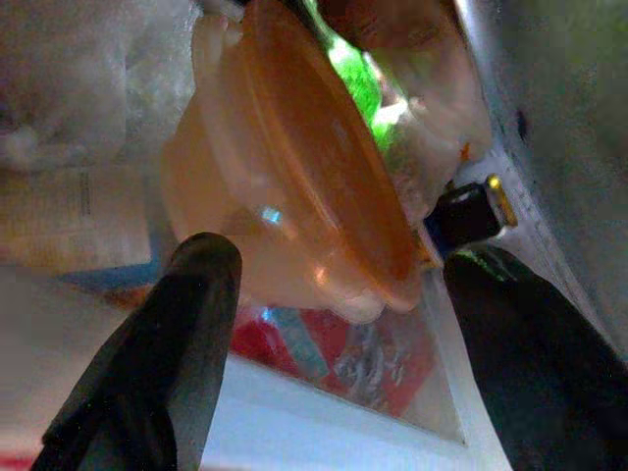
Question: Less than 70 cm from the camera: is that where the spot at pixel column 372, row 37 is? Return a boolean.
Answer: True

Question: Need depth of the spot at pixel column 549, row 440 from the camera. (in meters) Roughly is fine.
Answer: About 0.06 m

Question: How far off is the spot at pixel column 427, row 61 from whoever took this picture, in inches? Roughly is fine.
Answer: About 12 in

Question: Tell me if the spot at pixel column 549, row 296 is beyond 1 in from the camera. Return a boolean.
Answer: True

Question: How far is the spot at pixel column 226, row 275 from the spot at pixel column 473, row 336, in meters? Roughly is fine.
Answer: About 0.06 m

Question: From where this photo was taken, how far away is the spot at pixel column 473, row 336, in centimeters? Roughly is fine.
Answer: About 9 cm

